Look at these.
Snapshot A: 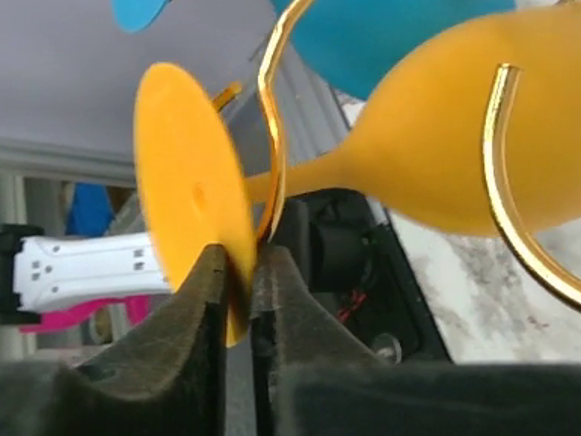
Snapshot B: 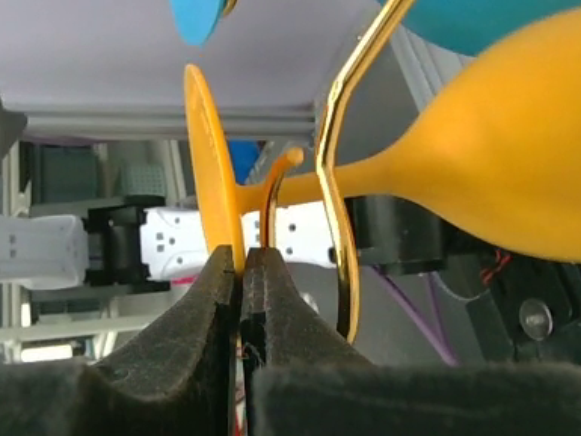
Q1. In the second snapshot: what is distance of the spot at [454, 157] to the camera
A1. 162 mm

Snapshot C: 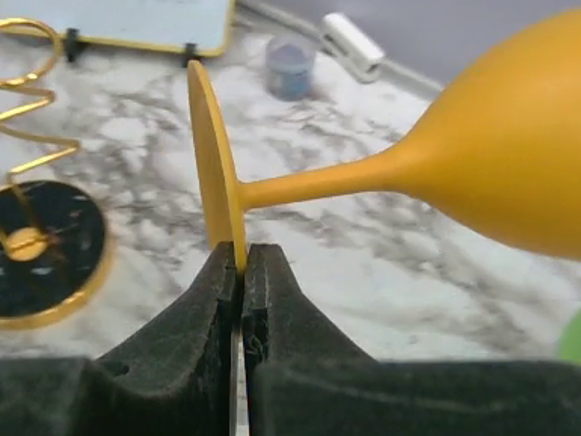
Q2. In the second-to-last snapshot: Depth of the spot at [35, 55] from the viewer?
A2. 595 mm

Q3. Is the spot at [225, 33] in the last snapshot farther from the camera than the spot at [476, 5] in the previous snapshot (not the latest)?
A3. yes

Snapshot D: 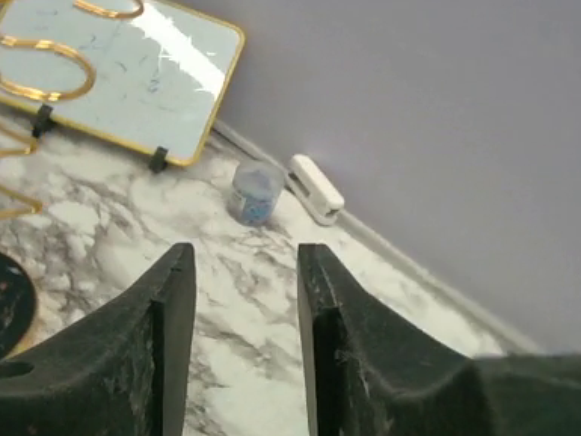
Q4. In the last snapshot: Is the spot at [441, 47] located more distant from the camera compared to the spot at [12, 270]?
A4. yes

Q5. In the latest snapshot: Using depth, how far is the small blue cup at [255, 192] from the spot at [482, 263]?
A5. 284 mm

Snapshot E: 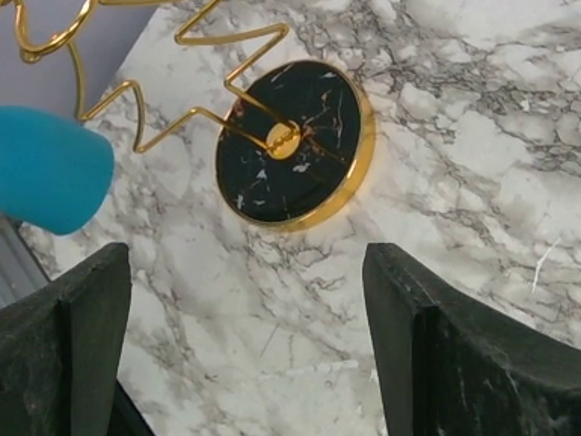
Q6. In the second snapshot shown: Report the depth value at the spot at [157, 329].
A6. 93 mm

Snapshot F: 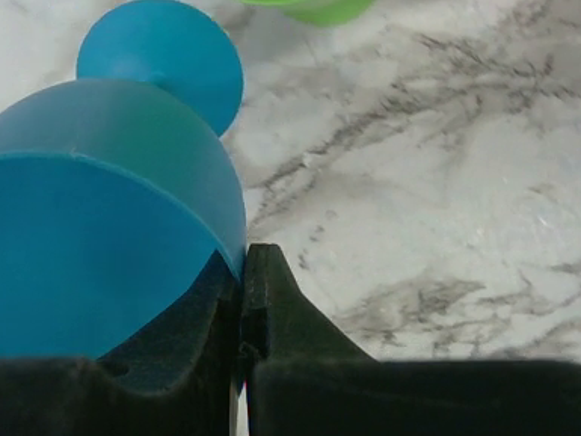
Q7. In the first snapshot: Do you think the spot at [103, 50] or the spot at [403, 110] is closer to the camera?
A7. the spot at [403, 110]

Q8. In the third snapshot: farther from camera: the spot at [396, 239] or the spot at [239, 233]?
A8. the spot at [396, 239]

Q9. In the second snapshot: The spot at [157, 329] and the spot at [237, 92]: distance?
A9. 664 mm

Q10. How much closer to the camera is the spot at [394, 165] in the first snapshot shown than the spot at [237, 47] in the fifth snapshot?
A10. 441 mm

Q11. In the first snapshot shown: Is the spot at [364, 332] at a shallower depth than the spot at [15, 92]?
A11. yes

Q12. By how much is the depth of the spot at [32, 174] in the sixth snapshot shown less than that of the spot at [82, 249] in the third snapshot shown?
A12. 381 mm

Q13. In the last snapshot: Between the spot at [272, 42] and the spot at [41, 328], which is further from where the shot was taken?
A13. the spot at [272, 42]

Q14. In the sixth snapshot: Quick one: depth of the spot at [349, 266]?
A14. 374 mm

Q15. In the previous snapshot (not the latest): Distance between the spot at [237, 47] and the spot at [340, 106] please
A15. 172 mm

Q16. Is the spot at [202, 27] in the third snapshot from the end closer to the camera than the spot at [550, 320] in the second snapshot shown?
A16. no

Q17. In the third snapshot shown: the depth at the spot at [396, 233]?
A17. 604 mm

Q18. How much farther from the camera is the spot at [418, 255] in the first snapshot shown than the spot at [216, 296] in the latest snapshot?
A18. 381 mm

